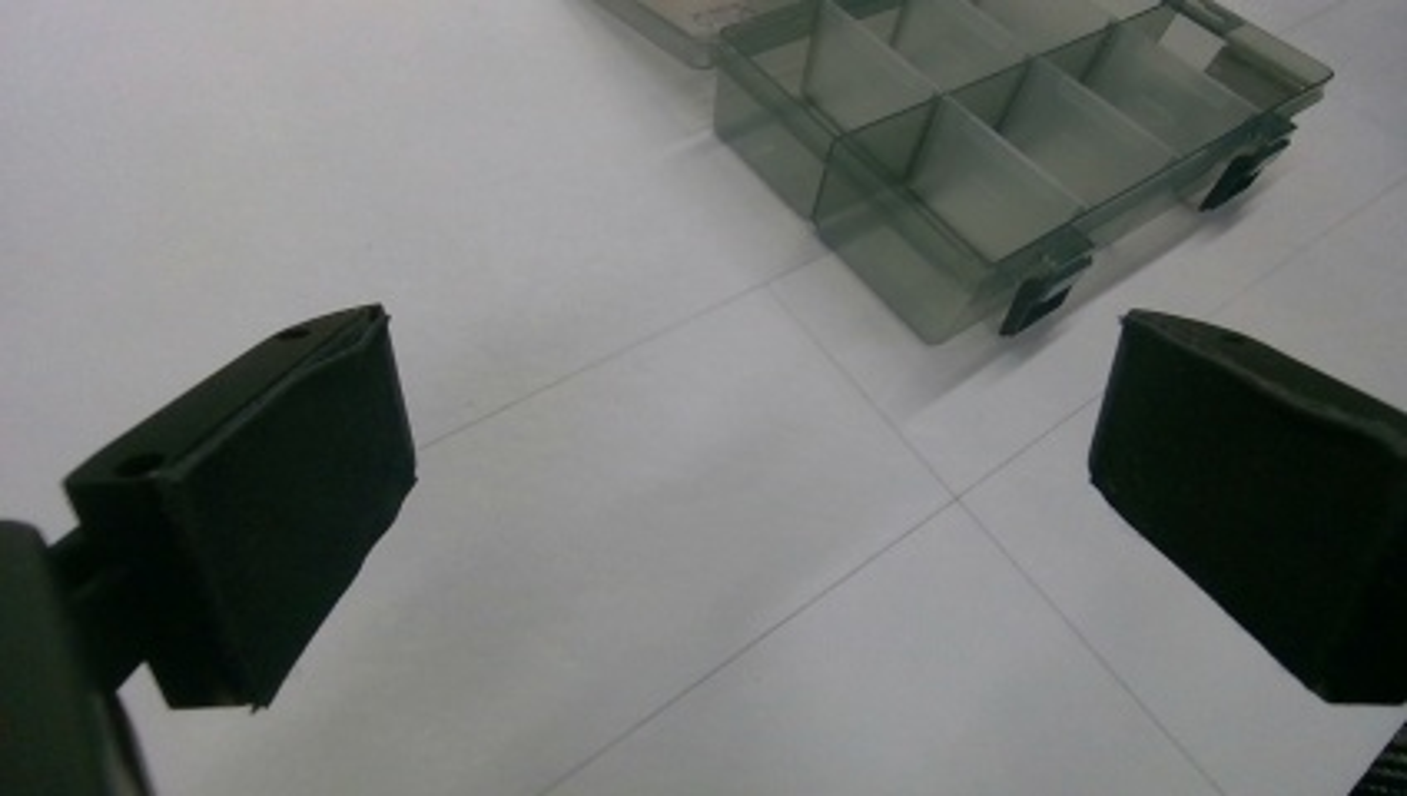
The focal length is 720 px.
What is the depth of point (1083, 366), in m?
0.237
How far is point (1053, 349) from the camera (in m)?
0.240
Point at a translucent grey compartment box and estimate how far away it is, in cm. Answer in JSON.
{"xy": [980, 131], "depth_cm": 23.4}
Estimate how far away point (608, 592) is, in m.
0.183
